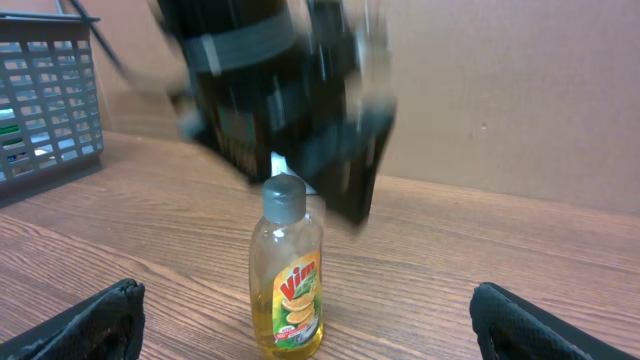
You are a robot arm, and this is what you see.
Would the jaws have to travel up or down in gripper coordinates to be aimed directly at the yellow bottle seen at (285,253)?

down

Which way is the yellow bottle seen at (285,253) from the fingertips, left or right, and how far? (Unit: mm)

left 23 mm

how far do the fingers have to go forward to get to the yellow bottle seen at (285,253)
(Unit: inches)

4.5 in

